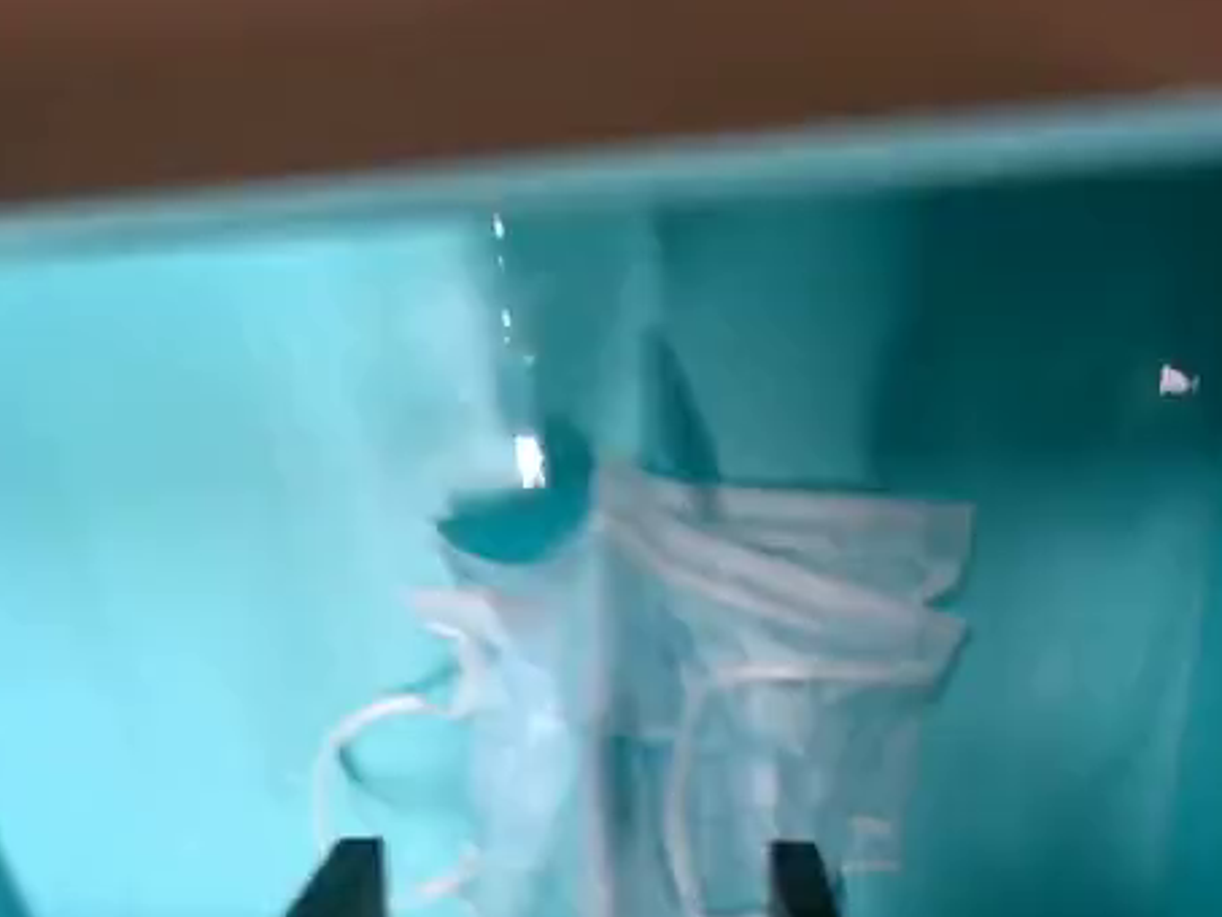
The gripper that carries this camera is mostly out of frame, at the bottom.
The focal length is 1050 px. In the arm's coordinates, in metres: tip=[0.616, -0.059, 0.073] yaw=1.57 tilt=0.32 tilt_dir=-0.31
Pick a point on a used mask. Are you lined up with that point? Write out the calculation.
Used mask: at (670, 745)
Spot straight below the gripper: (615, 731)
Gap right in the picture ≈ 0.010 m
Gap up in the picture ≈ -0.007 m
Picture right, in the arm's axes = (cos(yaw), sin(yaw)) = (cos(1.57), sin(1.57)) = (0.001, 1.000)
Picture up, in the arm's axes = (-sin(yaw), cos(yaw)) = (-1.000, 0.001)
Move = gap right * picture right + gap up * picture up = 0.010 * (0.001, 1.000) + (-0.007) * (-1.000, 0.001) = (0.007, 0.010) m
Goal = tip + move = (0.616, -0.059) + (0.007, 0.010) = (0.623, -0.049) m
Distance to move = sqrt(0.007^2 + 0.010^2) = 0.012 m
Lined up (within 0.02 m)? 0.012 < 0.02, so yes
